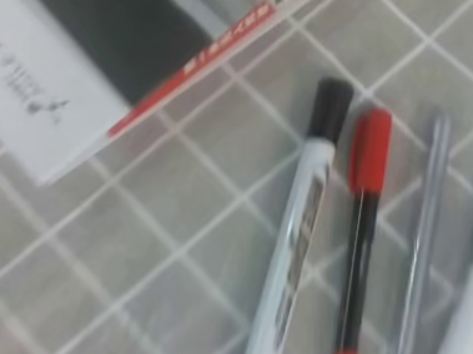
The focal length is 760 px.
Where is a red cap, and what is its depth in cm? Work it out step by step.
Position in the image: (373, 127)
Edges: (364, 191), (376, 108)
Span in pixels = √((376 − 364)² + (191 − 108)²) = 84 px
Real span ≈ 3.7 cm
Distance = focal length × real span ÷ span in pixels = 760 × 3.7 ÷ 84 = 33.5 cm
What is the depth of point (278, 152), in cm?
33.1
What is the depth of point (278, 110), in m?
0.334
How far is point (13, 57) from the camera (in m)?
0.328
